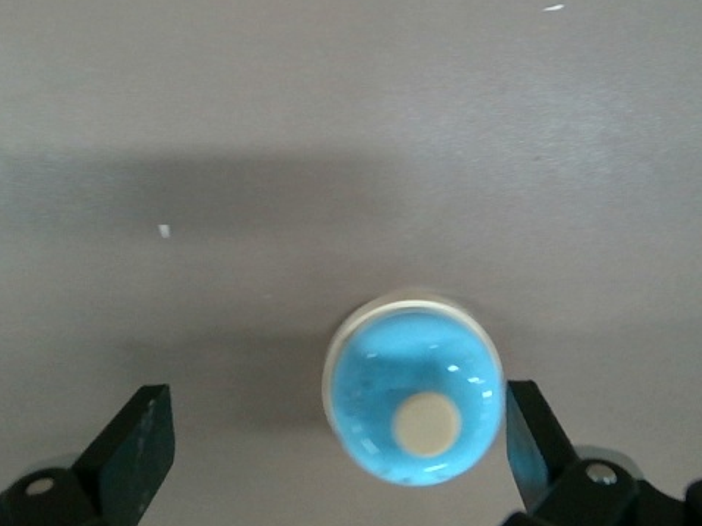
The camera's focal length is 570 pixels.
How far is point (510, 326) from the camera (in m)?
0.215
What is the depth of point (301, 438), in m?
0.217
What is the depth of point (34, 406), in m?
0.216
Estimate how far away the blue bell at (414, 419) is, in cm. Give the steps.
Physical size ≈ 6.0 cm
Endpoints: (414, 300), (414, 485)
Apparent size = 485 − 300 = 185 px
Distance = focal length × physical size / apparent size = 570 × 6.0 / 185 = 18.5 cm
